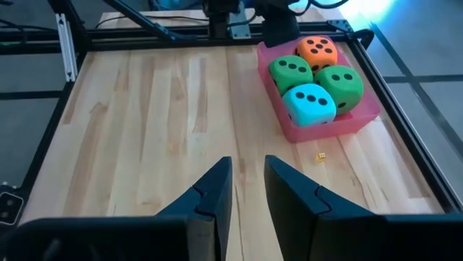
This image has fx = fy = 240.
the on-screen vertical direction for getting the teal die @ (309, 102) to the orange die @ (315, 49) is up
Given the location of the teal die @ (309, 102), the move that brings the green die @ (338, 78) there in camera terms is 7 centimetres left, 5 centimetres down and 4 centimetres back.
